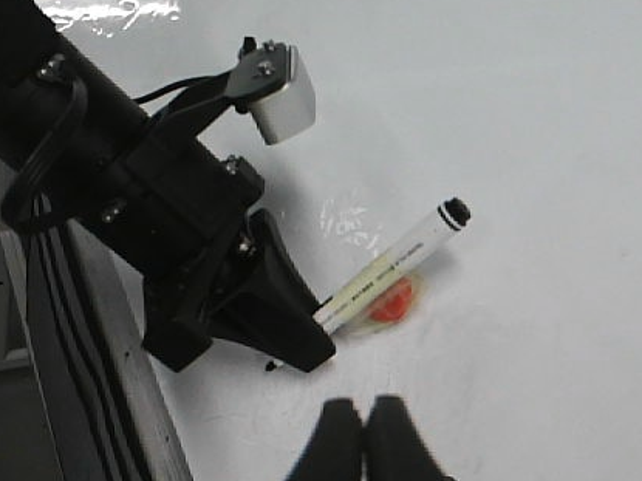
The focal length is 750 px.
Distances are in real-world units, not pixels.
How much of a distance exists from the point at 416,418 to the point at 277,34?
0.901 ft

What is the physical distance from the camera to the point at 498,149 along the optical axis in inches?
15.49

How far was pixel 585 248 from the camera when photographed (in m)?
0.352

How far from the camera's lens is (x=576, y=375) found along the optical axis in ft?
1.087

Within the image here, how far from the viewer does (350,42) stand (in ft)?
1.550

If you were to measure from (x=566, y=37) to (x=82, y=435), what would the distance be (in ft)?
1.707

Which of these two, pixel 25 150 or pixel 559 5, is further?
pixel 559 5

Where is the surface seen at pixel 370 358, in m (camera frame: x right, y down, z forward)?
(0.025, 0.059, 0.377)

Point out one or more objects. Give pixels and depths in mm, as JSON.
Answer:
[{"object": "rail", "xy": [163, 478], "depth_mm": 398}, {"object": "marker", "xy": [385, 279], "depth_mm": 377}]

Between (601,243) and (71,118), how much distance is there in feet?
0.782

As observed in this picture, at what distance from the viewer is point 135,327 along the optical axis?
1.515 ft

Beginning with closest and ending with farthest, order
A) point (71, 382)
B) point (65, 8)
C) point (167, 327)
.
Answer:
point (167, 327)
point (65, 8)
point (71, 382)

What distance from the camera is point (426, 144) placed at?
16.35 inches

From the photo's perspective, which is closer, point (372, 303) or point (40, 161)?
point (40, 161)

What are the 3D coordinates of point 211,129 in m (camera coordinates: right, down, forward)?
(-0.071, -0.073, 0.500)

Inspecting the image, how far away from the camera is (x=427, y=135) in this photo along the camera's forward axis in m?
0.418

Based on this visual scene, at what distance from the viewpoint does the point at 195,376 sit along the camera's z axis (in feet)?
1.382

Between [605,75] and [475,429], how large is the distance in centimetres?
19.1
